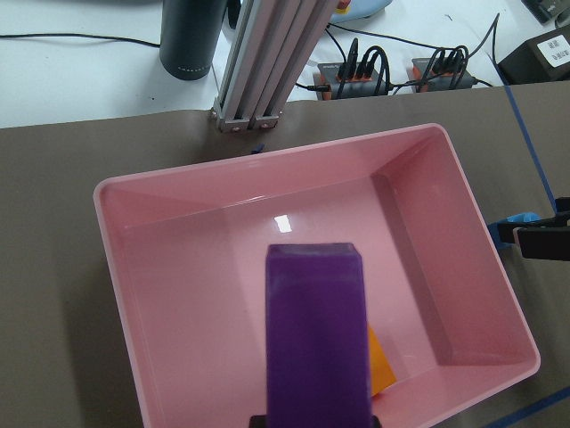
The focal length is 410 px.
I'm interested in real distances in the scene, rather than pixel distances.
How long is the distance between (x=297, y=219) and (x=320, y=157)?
0.086 m

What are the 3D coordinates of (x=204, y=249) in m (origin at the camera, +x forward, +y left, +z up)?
(0.403, 0.079, -0.032)

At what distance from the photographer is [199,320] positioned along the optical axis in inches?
15.08

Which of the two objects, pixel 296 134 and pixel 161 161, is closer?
pixel 161 161

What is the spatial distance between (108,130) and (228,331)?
230 millimetres

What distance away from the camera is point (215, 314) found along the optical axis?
15.31 inches

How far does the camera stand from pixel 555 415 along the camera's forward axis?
18.37 inches

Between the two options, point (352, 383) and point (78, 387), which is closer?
point (352, 383)

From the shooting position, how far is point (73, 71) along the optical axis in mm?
532

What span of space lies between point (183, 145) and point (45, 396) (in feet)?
0.832

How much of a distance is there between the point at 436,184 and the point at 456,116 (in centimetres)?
18.3

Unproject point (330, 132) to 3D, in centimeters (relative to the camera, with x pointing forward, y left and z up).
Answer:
(48.9, -5.4, 9.9)

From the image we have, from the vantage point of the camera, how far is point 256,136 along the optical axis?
45.5 centimetres

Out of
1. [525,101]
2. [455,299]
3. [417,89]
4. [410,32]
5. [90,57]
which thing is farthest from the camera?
[410,32]

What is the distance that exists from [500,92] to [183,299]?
526 millimetres

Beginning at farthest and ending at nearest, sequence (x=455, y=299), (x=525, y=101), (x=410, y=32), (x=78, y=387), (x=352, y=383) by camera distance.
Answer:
(x=410, y=32) → (x=525, y=101) → (x=455, y=299) → (x=78, y=387) → (x=352, y=383)

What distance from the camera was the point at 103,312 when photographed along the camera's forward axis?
0.362m

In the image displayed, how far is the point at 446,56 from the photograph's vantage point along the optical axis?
676mm

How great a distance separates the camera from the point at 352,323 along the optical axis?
124 millimetres

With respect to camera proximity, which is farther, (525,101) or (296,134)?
(525,101)

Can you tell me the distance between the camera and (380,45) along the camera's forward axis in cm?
70.2

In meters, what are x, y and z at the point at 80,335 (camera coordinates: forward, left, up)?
(0.351, 0.174, -0.101)

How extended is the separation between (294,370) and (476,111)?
554mm
